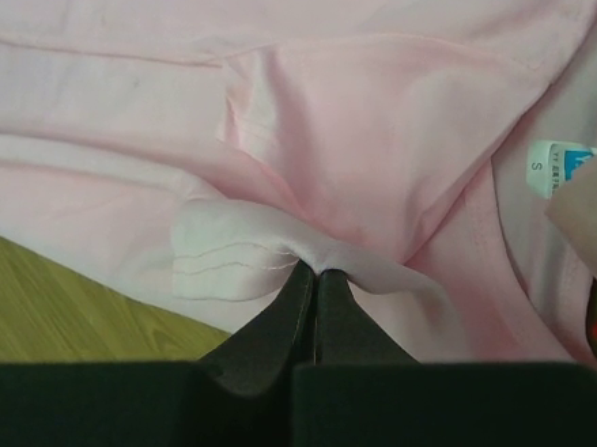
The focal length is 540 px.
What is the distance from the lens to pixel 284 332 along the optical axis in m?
0.09

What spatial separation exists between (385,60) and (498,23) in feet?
0.19

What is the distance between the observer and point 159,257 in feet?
1.17

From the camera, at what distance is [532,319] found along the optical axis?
0.23 meters

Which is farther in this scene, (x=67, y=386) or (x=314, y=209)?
(x=314, y=209)

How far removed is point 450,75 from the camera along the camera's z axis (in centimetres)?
24.2

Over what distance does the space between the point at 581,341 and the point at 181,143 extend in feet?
0.84

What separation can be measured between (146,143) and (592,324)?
29.0 centimetres

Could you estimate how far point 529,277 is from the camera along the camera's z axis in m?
0.23

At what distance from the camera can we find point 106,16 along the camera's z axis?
388mm

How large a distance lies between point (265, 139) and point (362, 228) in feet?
0.25

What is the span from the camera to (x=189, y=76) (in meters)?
0.35

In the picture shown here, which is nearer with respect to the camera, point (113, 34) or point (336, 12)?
point (336, 12)

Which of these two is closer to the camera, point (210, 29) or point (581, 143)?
point (581, 143)

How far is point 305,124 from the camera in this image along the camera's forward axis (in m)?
0.29

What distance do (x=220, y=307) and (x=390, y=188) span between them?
0.12 m

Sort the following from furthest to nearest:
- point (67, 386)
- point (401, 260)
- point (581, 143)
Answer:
point (401, 260)
point (581, 143)
point (67, 386)

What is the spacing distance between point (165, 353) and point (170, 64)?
193mm

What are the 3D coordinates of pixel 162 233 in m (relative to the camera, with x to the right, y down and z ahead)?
(-0.087, 0.006, 0.354)

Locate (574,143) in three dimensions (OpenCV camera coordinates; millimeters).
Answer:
(116, -34, 215)

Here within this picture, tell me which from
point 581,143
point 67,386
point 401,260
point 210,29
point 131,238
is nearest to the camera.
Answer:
point 67,386

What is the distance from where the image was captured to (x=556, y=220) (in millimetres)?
162

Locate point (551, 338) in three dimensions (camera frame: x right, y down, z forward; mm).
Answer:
(108, 49, 221)
